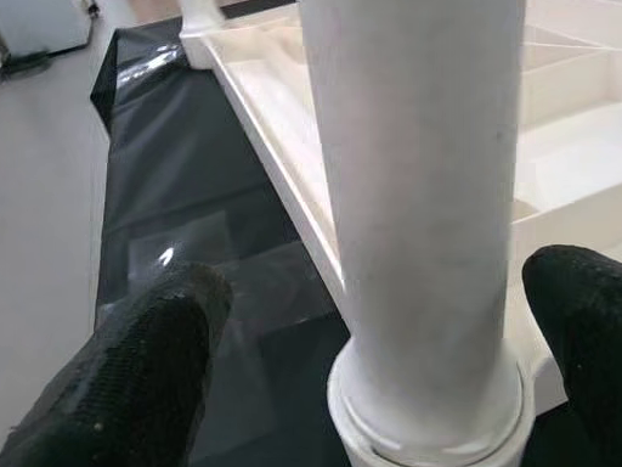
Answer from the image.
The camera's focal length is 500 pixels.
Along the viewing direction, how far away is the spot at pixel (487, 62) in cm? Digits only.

7

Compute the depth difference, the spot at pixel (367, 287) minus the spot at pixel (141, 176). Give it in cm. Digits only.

-24

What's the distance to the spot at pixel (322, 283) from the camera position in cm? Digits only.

22

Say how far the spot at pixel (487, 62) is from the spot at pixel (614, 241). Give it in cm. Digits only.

14

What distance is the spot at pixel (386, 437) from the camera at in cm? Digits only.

11

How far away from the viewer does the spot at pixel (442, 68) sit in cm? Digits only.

7

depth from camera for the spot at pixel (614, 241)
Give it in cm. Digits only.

18

